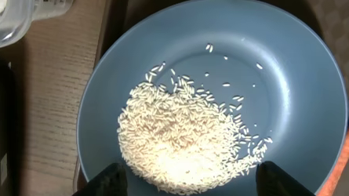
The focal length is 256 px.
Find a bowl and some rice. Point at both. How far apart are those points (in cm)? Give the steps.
Bowl: at (293, 84), depth ≈ 21.8 cm
Rice: at (184, 124), depth ≈ 22.2 cm
Difference across the image ≈ 10.0 cm
Depth difference = 22.2 − 21.8 = 0.4 cm
Distance = √(difference across the image² + depth difference²) = √(10.0² + 0.4²) = 10.0 cm
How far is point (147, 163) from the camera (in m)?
0.23
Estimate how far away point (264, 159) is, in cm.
24.8
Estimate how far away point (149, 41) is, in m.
0.18
